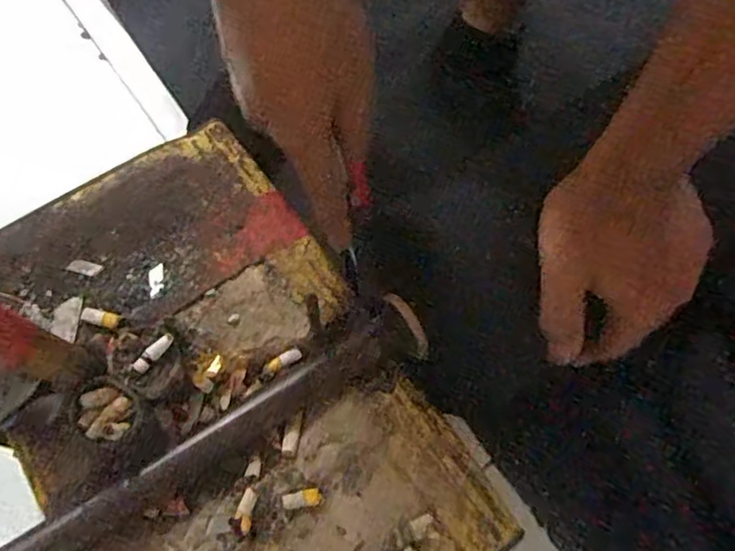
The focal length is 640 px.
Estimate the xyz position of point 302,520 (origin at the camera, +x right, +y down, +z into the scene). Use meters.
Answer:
(-0.039, 0.142, 0.369)

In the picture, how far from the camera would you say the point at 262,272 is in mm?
419

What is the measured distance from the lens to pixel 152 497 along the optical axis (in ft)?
1.178

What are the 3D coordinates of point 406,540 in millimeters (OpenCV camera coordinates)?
(20, 150, 369)

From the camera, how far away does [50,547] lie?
1.079ft

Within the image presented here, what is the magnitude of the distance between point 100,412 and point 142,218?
13.6 cm

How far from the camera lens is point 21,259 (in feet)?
1.292

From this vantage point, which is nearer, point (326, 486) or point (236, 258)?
point (326, 486)

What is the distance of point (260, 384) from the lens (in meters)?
0.399

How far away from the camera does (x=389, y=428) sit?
393 millimetres

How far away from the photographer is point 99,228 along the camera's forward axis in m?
0.412

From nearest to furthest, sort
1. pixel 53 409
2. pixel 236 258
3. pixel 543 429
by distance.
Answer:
pixel 53 409 → pixel 236 258 → pixel 543 429

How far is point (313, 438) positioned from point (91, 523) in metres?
0.134

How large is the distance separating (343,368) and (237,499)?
0.330 ft

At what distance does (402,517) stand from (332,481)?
44 millimetres

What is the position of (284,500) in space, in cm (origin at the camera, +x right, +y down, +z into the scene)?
(-4.9, 13.1, 36.9)

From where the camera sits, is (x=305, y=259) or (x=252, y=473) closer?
(x=252, y=473)

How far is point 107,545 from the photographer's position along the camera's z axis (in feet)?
1.131

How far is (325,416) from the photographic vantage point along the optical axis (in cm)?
38.9

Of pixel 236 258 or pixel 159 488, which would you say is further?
pixel 236 258

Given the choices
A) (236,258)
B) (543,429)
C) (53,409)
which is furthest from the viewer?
(543,429)

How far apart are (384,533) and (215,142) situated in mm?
283

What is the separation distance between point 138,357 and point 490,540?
0.745ft
